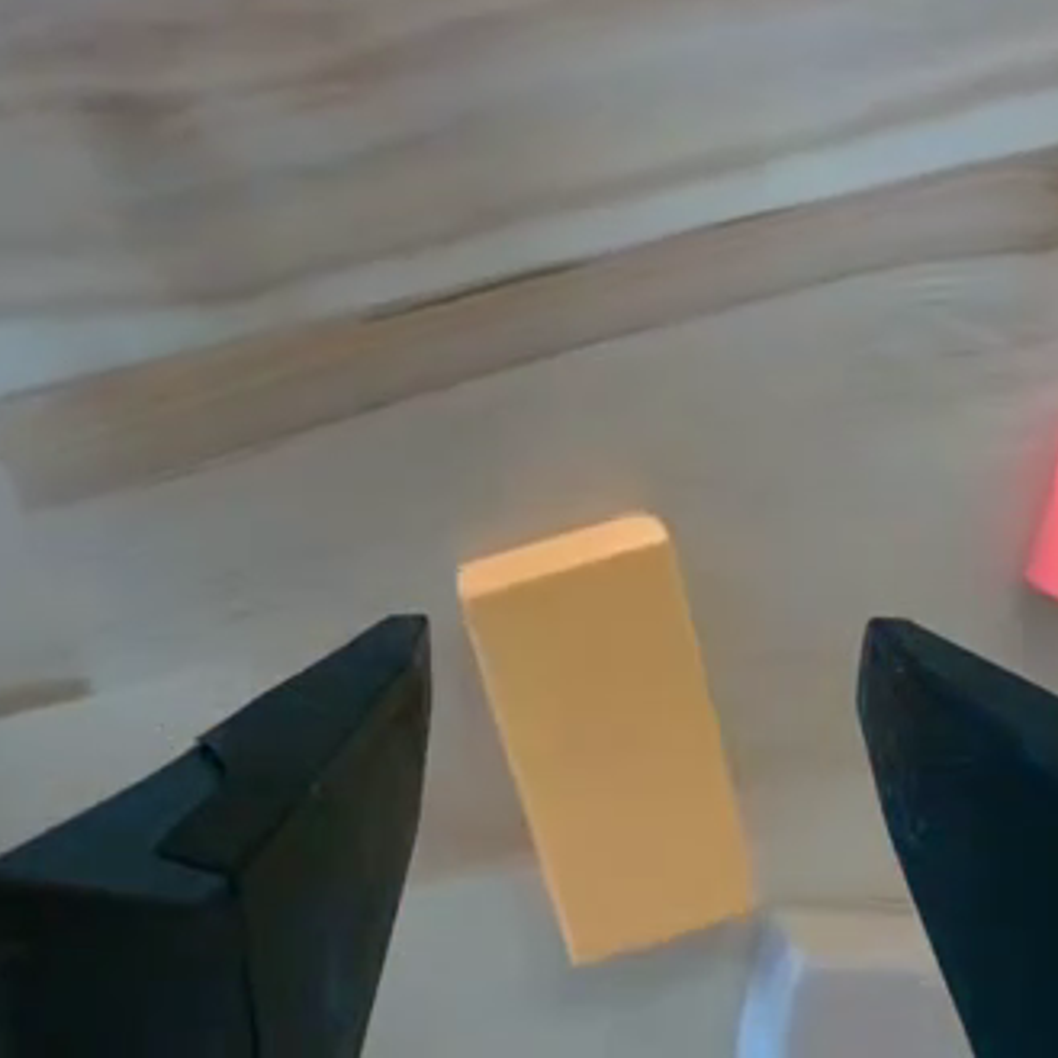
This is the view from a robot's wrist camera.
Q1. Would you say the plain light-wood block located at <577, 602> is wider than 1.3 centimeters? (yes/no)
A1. yes

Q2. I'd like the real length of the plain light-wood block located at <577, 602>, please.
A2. about 6.4 centimeters

